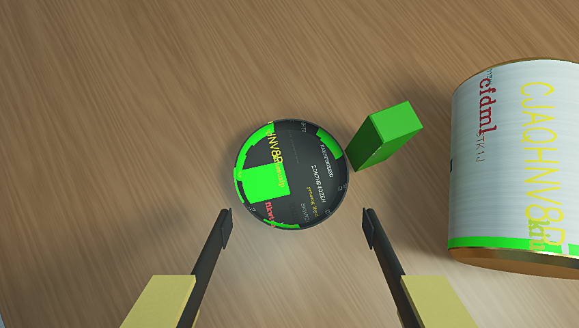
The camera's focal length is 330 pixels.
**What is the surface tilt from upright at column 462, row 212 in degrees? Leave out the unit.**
6

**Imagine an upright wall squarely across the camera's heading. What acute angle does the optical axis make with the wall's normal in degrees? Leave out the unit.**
73

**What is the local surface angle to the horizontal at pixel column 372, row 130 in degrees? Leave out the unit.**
89

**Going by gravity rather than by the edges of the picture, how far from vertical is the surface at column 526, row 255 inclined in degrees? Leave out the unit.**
35

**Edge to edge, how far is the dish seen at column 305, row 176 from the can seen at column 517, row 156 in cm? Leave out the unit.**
6

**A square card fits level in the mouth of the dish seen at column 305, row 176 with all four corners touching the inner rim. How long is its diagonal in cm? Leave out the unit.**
7

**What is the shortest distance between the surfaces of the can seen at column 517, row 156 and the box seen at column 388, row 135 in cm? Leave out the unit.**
3

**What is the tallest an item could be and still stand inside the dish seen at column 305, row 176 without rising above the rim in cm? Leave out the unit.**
1

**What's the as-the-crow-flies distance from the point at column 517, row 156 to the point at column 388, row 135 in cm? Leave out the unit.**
6

